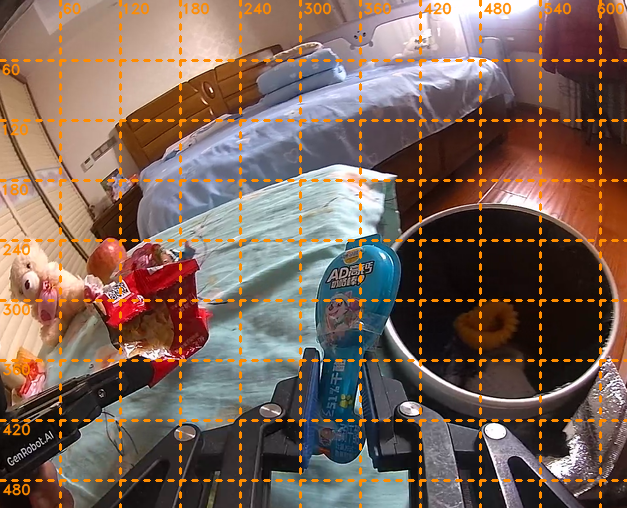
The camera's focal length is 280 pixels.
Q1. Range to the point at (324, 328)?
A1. ~11.8 centimetres.

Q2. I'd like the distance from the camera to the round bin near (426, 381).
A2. ~14.2 centimetres.

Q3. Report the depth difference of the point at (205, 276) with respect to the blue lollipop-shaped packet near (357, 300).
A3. ~18.6 centimetres.

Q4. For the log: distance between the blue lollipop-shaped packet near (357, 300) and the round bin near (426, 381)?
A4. ~7.7 centimetres.

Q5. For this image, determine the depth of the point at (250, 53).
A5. ~227.4 centimetres.

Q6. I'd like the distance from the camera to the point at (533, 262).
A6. ~22.5 centimetres.

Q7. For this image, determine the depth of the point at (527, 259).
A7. ~22.8 centimetres.

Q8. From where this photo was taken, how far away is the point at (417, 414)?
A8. ~6.9 centimetres.

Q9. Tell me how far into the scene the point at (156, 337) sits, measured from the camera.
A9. ~15.1 centimetres.

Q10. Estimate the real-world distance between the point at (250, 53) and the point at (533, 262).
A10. ~303.3 centimetres.

